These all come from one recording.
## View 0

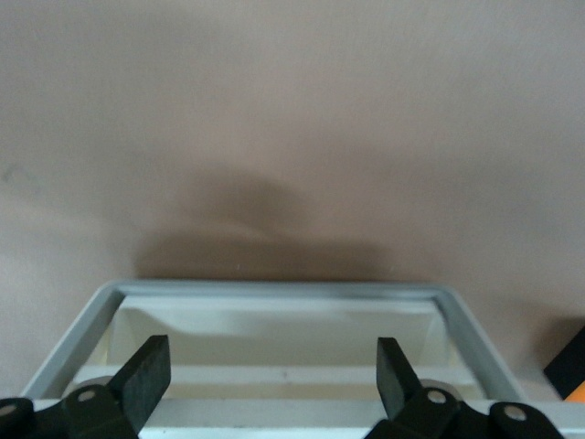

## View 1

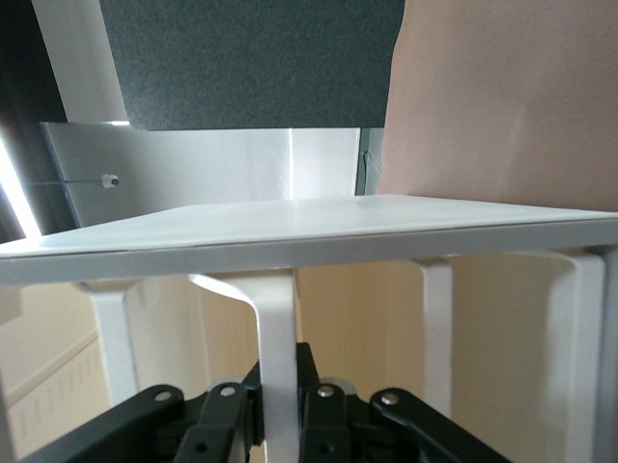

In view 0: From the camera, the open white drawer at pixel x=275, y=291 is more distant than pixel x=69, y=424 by 0.189 meters.
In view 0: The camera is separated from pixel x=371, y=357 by 0.301 meters.
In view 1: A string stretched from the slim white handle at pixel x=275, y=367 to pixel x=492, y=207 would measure 0.151 meters.
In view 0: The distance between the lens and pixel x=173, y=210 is 0.267 meters.
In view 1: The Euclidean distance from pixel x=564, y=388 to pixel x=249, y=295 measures 0.154 meters.
